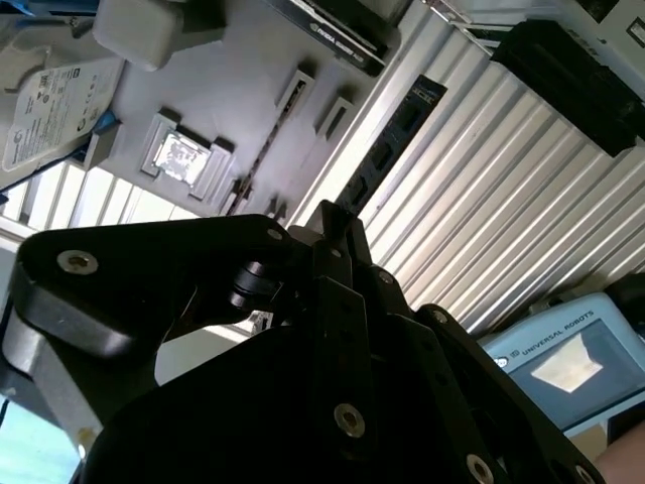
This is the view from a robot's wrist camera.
sensor-to-spot at (39, 274) distance:
2.6 in
the ram located at (398, 136) or the spot at (147, 196) farther away:
The spot at (147, 196)
farther one between the spot at (522, 26) and the spot at (492, 160):
The spot at (492, 160)
distance from the spot at (488, 16) to the ram located at (398, 136):
5.3 in
camera proximity the spot at (626, 220) vs the spot at (488, 16):
The spot at (488, 16)
